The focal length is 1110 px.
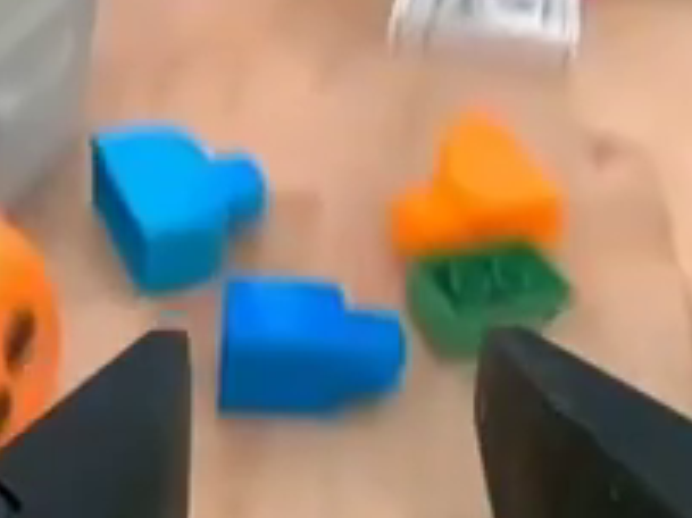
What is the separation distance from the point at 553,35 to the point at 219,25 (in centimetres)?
16.4

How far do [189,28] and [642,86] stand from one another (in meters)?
0.223

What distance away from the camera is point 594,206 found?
1.528 ft

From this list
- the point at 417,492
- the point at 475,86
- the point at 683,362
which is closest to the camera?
the point at 417,492

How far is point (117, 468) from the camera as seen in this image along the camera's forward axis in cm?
7.5

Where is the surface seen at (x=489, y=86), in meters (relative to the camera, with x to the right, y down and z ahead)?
(0.067, -0.083, 0.531)

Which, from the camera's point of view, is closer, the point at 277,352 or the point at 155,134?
the point at 277,352

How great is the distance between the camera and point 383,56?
0.545 meters

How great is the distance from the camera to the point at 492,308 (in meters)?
0.375

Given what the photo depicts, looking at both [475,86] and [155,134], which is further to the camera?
[475,86]

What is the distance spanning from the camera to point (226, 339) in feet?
1.109

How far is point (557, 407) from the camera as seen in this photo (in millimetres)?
89

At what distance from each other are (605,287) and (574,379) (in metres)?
0.339

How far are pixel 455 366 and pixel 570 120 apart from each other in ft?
0.582

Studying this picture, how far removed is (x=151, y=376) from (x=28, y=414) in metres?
0.228

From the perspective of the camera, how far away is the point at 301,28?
0.556 meters

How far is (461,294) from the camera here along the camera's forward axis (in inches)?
14.96

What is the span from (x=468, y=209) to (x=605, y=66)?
0.191 metres

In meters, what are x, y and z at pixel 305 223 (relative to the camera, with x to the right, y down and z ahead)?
(-0.017, -0.015, 0.436)

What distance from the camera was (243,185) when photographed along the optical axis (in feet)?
1.344

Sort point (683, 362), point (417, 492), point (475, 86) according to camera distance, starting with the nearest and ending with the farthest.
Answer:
1. point (417, 492)
2. point (683, 362)
3. point (475, 86)

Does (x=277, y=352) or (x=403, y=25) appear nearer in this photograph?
(x=277, y=352)

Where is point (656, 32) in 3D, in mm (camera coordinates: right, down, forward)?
(161, -120, 593)
